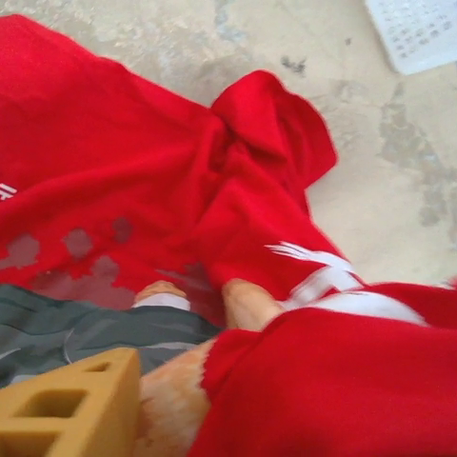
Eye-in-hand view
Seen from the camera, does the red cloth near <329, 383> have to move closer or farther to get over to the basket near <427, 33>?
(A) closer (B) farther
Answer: B
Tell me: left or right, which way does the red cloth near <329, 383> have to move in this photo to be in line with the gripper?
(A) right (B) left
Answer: B
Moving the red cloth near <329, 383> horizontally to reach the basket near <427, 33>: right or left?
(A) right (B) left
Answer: A
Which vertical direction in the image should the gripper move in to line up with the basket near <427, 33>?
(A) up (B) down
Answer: A
